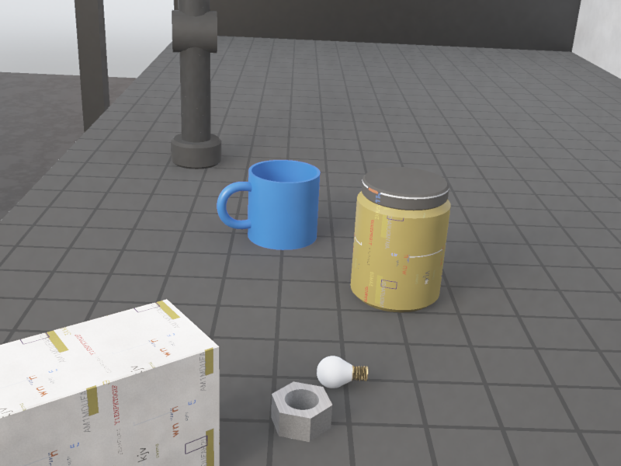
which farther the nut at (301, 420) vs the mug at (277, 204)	the mug
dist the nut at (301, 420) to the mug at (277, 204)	0.32 meters
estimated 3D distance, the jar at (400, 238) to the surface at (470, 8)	1.56 meters
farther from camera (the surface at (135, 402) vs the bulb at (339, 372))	the bulb at (339, 372)
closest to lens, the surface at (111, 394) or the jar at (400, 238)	the surface at (111, 394)
